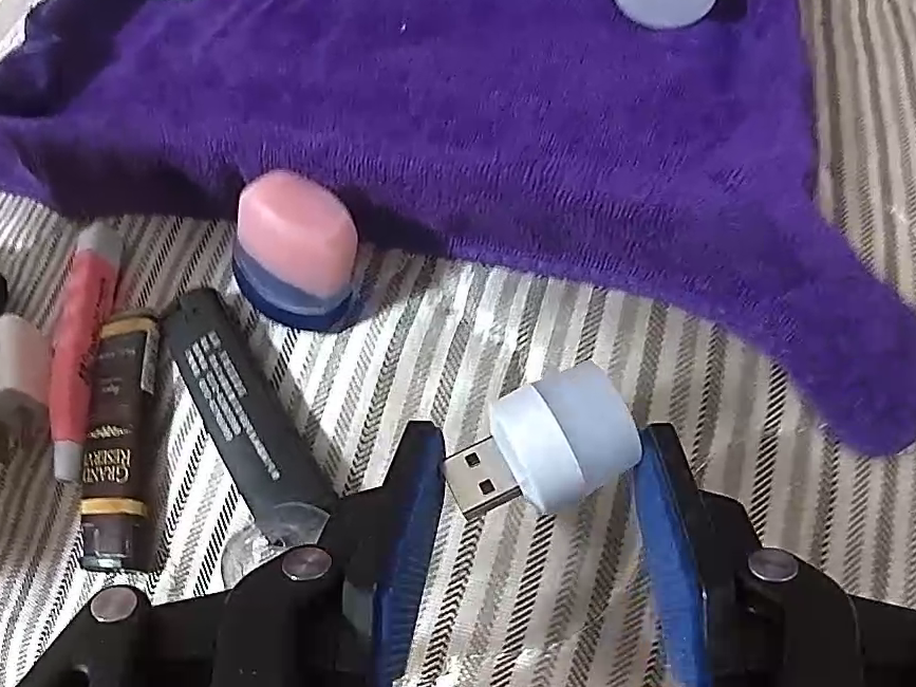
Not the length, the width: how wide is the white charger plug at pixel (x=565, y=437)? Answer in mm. 23 mm
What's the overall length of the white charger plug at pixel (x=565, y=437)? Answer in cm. 3.5 cm
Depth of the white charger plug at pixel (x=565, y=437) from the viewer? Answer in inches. 4.2 in
